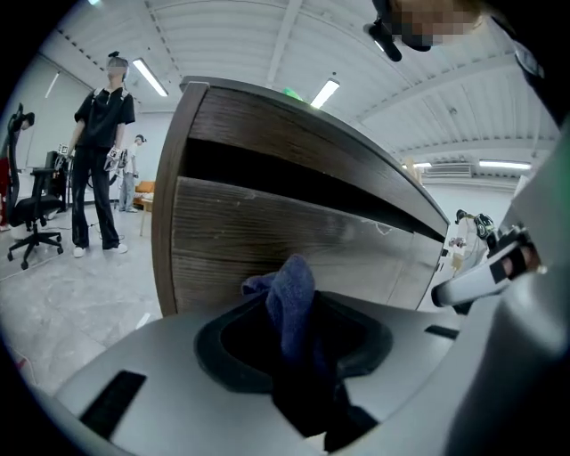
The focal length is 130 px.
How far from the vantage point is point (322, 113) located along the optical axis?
10.7 centimetres

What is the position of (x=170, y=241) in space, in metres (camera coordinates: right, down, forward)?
(-0.092, 0.011, 0.086)

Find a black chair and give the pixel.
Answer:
(27, 209)

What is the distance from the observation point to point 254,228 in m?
0.11

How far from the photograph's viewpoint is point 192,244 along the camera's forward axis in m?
0.09

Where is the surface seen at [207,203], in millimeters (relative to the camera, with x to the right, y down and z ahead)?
(-61, -18, 92)

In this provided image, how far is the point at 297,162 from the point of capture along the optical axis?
0.11 metres

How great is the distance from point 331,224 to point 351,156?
0.249 ft

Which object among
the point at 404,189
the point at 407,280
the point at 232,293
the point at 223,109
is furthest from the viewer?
the point at 407,280

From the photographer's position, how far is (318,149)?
0.11 meters

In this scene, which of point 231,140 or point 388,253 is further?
point 388,253

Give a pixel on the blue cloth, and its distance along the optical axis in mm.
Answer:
(291,291), 80 mm

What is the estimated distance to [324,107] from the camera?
87.60 inches

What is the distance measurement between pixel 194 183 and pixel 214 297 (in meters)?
0.10

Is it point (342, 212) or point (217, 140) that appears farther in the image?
point (342, 212)

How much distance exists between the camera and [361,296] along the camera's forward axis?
7.25 inches

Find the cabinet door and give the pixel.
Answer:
(266,234)

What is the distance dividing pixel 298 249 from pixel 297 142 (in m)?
0.10

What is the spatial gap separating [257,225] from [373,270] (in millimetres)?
183

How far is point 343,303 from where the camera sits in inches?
2.73
